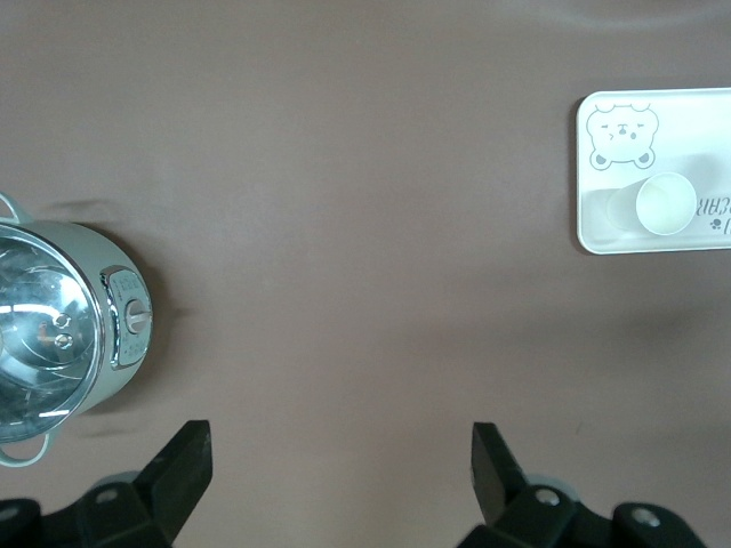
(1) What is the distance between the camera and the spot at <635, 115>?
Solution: Roughly 24 inches from the viewpoint.
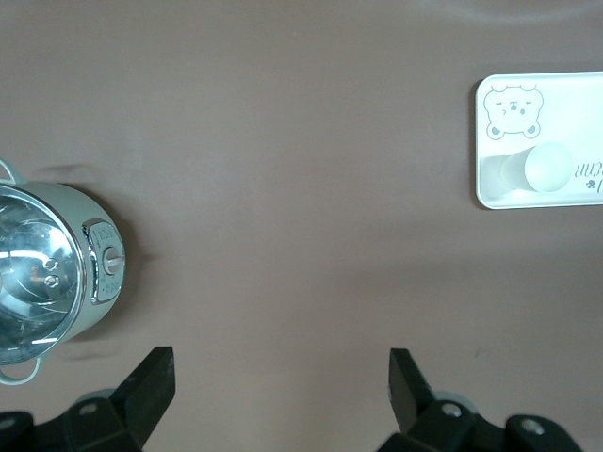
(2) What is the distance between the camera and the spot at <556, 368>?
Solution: Roughly 26 inches from the viewpoint.
